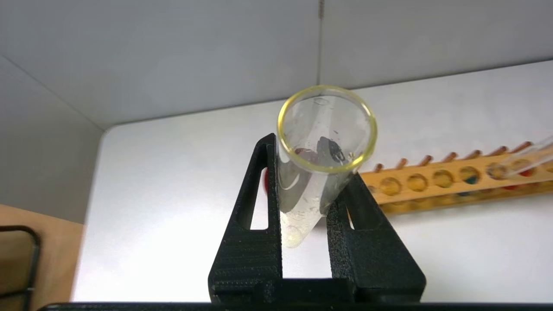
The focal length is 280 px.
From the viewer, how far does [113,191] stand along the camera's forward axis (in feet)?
1.490

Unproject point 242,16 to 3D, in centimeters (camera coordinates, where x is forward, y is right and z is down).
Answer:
(34.3, -3.9, -16.9)

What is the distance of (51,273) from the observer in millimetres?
1231

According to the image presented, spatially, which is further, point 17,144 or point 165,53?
point 17,144

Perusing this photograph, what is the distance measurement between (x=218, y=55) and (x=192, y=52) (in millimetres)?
37

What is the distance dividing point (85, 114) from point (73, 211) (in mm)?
579

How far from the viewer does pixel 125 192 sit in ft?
1.476

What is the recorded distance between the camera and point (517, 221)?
1.200ft

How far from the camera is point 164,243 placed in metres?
0.408

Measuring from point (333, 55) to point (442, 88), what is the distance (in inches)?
7.96

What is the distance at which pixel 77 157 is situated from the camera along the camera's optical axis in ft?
1.987

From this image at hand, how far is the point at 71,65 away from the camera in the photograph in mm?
387

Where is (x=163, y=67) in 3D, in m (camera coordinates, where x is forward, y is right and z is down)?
(0.405, -0.161, -0.125)

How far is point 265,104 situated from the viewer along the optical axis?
48.8 cm

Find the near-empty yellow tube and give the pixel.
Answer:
[322, 146]

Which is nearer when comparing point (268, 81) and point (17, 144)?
point (268, 81)

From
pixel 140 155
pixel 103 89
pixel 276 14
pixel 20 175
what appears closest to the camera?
pixel 276 14

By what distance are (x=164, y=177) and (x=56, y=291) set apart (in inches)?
47.21
